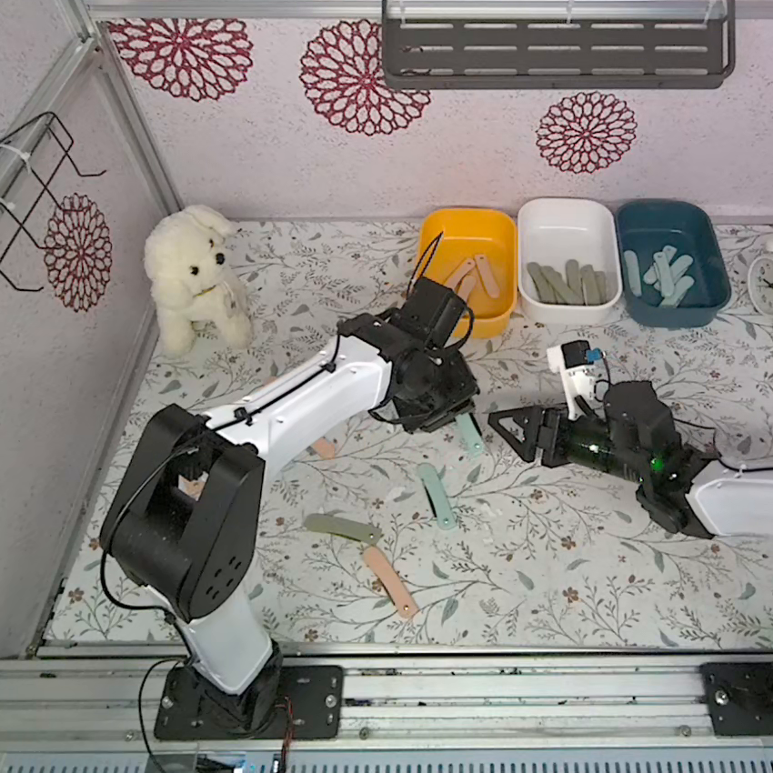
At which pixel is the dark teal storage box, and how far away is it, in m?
(646, 227), 1.190 m
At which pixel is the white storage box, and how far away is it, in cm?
(563, 255), 117.1 cm
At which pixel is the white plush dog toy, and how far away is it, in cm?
(195, 294), 96.5 cm
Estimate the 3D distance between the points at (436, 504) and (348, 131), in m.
0.615
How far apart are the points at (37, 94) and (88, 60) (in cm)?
9.3
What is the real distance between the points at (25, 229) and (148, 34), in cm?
37.1
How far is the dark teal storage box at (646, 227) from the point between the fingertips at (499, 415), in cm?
50.6
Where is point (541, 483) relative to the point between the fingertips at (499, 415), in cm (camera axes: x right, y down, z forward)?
6.0, 10.7, 7.1
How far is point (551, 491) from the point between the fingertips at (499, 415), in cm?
15.0
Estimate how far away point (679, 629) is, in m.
0.809
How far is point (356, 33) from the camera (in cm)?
99.8
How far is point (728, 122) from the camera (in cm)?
112.6
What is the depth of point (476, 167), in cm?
120.1
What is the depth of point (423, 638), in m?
0.801
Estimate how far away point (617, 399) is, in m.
0.707
